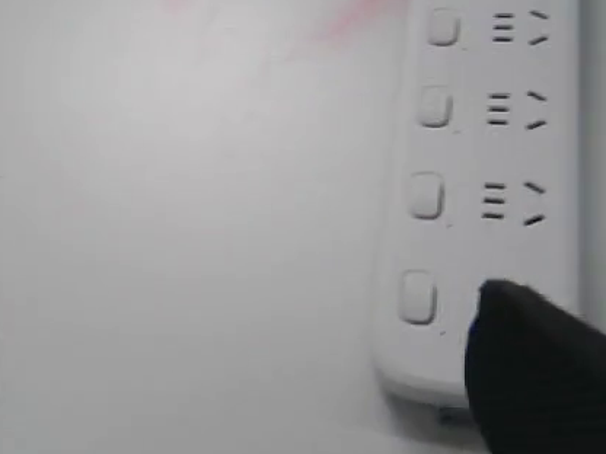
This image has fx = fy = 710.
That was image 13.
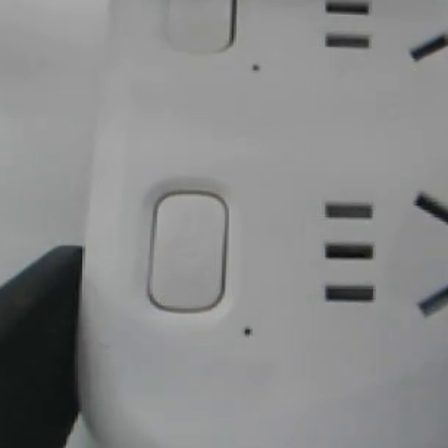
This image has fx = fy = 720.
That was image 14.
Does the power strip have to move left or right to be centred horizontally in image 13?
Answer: left
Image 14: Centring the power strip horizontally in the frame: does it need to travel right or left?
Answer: left
